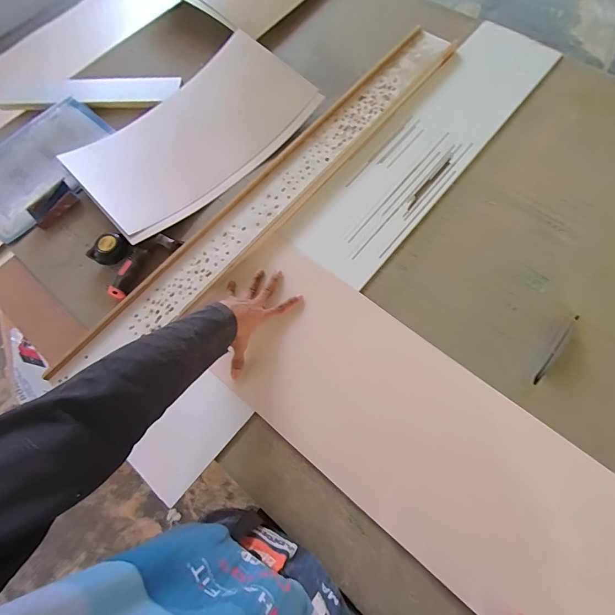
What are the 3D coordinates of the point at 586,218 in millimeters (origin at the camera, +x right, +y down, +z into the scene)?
(558, -178, 705)

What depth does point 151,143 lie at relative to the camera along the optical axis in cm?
85.7

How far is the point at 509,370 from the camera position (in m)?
0.613

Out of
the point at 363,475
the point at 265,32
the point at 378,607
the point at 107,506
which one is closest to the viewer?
the point at 378,607

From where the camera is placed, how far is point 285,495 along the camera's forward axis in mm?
554

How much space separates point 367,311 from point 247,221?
0.308 metres

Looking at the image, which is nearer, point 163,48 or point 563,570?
point 563,570

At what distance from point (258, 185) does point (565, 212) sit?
63.2 cm

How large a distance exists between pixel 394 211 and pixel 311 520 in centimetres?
58.6

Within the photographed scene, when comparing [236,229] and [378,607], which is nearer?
[378,607]

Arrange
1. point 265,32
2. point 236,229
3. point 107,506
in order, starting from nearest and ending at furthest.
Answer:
1. point 236,229
2. point 265,32
3. point 107,506

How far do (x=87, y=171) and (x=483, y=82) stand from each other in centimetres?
93.8

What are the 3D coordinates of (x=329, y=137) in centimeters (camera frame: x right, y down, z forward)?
(5.0, -38.0, 78.6)

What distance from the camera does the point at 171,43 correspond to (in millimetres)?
993

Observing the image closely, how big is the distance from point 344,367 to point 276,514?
27.4cm

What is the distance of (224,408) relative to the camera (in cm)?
58.1

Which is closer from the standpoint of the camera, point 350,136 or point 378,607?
point 378,607

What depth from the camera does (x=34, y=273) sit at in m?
0.715

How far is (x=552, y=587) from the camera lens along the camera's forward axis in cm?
49.8

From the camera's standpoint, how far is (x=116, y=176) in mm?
844

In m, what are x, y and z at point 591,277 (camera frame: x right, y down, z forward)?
(0.528, -0.056, 0.655)

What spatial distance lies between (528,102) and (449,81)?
183 mm

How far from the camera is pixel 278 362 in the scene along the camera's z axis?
652 mm
